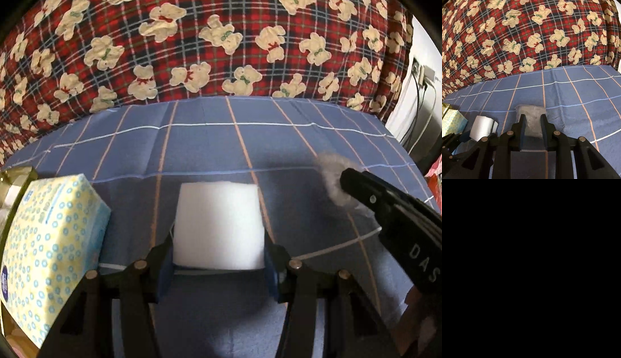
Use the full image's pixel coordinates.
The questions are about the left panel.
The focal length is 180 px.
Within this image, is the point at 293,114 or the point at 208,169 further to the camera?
the point at 293,114

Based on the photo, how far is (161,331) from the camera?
0.242 ft

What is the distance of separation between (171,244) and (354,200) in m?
0.131

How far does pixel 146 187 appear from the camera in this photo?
0.153 meters

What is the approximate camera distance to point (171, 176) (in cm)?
16.2

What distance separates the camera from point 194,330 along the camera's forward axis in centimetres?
7.7

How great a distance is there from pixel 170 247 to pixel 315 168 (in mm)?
169

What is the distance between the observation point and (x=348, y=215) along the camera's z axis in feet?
0.441

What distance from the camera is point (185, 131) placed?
0.215 metres

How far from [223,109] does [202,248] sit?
225 mm

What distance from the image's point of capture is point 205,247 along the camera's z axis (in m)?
0.092

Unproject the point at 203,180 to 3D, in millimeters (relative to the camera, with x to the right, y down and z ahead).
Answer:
(-17, 2, 159)

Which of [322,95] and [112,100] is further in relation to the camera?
[322,95]

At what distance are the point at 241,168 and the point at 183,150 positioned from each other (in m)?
0.068

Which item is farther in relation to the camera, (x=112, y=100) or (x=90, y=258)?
(x=112, y=100)

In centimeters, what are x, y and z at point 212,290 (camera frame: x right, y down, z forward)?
(-0.5, 7.3, 9.7)

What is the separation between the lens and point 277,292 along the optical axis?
0.206ft
